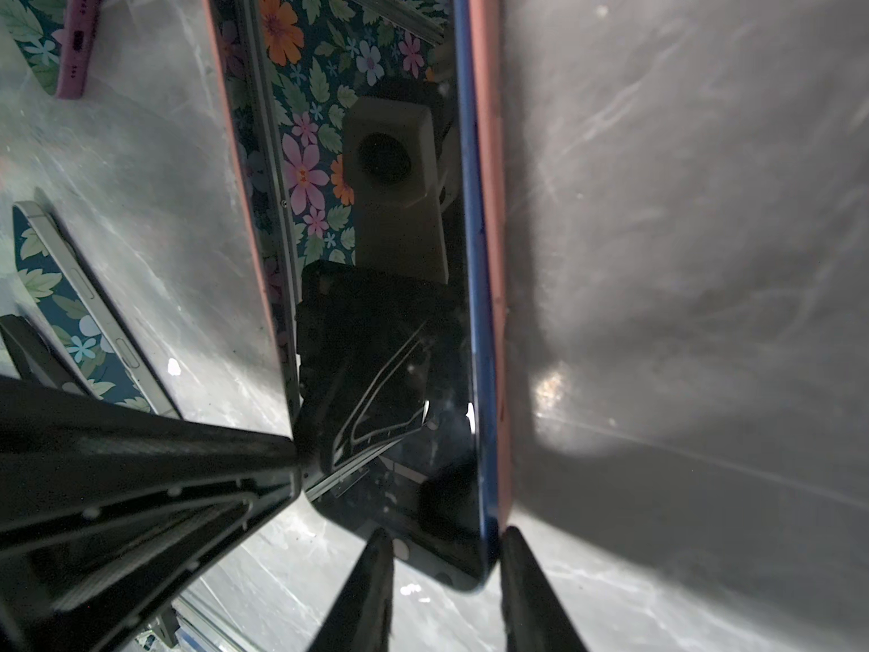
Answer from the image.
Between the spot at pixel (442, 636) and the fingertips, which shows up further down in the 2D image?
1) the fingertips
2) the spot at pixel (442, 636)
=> 2
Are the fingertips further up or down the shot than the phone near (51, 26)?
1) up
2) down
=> 2
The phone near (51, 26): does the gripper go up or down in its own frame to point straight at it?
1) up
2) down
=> 1
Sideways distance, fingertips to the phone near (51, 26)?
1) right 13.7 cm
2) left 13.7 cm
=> 2
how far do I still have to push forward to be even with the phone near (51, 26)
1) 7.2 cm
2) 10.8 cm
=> 2
